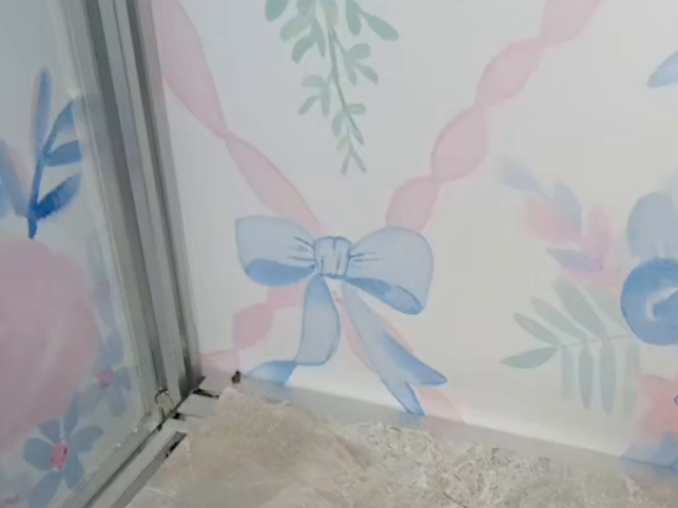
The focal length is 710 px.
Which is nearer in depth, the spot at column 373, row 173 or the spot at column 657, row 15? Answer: The closer one is the spot at column 657, row 15.
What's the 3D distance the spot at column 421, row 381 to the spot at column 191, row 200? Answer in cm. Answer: Close to 19.7 cm.
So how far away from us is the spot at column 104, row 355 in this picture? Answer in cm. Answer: I'd say 55.5 cm.
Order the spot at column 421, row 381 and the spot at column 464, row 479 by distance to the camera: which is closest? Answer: The spot at column 464, row 479 is closest.
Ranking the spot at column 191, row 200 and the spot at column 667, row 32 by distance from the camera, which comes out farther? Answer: I think the spot at column 191, row 200.
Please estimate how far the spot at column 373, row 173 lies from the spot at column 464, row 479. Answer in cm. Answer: Close to 19.9 cm.
